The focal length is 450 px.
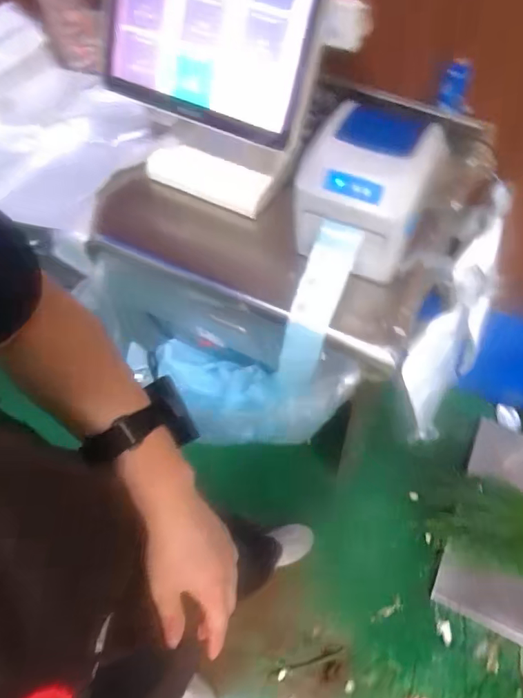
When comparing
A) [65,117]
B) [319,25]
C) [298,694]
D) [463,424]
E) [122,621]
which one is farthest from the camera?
[463,424]

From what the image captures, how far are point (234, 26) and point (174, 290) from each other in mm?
410

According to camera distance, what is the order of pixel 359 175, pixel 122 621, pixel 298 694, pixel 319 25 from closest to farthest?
pixel 122 621
pixel 359 175
pixel 319 25
pixel 298 694

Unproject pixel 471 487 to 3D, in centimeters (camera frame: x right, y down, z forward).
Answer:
(53.1, 34.3, 104.5)

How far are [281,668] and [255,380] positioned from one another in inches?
27.33

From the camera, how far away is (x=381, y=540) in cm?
114.0

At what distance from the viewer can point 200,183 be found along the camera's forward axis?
0.822 metres

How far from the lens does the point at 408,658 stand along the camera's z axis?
1.039 metres

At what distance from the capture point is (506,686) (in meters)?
0.983

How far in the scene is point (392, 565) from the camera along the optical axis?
3.665 ft

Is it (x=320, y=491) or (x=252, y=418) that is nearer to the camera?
(x=252, y=418)

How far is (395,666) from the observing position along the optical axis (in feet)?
3.405

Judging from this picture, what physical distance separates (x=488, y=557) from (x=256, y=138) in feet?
3.399

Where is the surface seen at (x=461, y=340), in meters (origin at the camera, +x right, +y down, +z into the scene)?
(0.339, -0.015, 0.695)

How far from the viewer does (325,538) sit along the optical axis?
1.173 meters

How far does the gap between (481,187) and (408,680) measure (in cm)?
109.1

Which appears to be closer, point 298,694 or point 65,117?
point 65,117

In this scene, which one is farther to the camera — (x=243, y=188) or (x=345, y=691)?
(x=345, y=691)

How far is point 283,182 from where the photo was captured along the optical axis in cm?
75.9

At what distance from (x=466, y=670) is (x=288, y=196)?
112.4cm

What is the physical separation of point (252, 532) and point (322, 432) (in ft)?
0.996

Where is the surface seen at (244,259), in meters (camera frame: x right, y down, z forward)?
(-0.019, -0.177, 0.894)

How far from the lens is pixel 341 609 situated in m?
1.110
